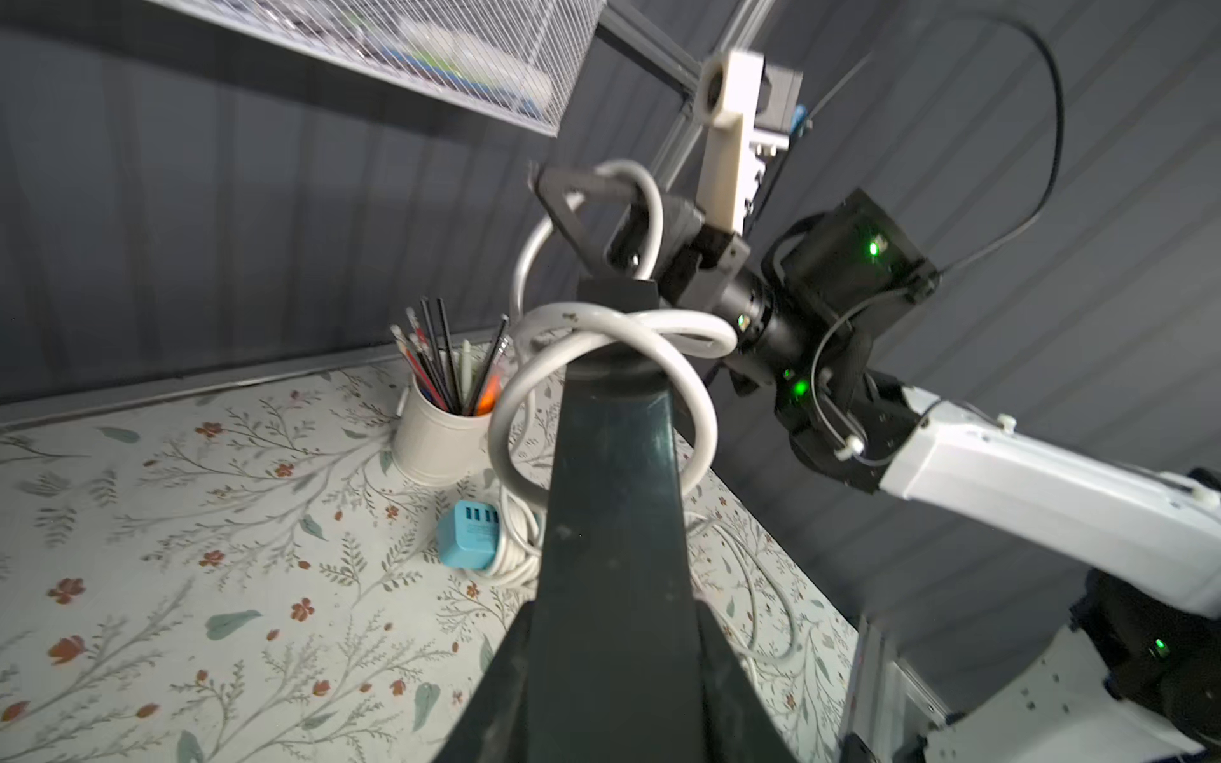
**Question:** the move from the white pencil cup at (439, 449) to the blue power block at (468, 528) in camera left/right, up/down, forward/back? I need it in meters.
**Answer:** 0.045 meters to the right, 0.064 meters down, 0.044 meters back

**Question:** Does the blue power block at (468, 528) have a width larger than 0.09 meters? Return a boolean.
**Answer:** False

